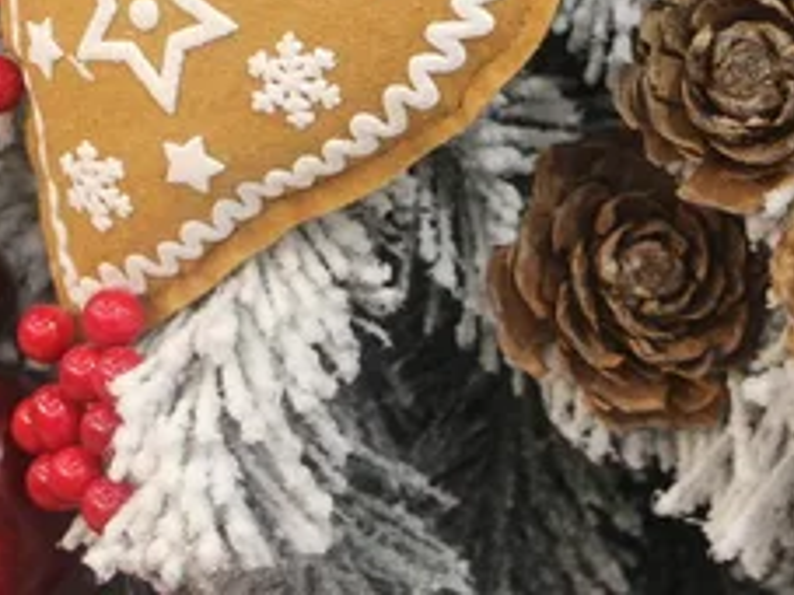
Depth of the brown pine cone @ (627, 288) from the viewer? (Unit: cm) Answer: 60.4 cm
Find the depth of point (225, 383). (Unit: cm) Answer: 60.2 cm
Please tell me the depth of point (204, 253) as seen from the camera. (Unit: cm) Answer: 61.7 cm
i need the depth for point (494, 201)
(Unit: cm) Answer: 62.4 cm
